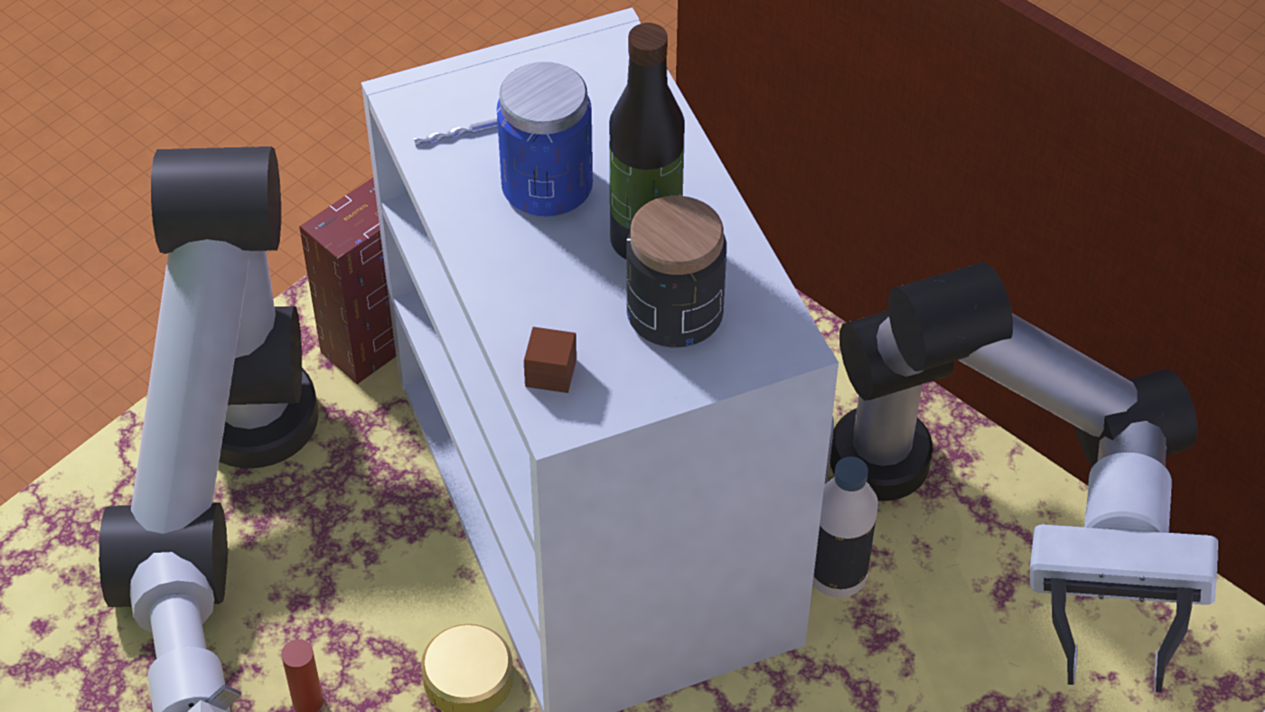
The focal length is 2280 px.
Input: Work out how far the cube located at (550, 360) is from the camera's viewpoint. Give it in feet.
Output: about 6 feet
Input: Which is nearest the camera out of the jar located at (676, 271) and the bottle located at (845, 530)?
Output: the jar
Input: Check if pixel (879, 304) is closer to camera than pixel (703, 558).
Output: no
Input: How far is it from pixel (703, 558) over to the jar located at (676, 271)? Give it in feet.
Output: about 1 foot
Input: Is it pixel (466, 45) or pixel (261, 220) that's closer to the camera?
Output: pixel (261, 220)
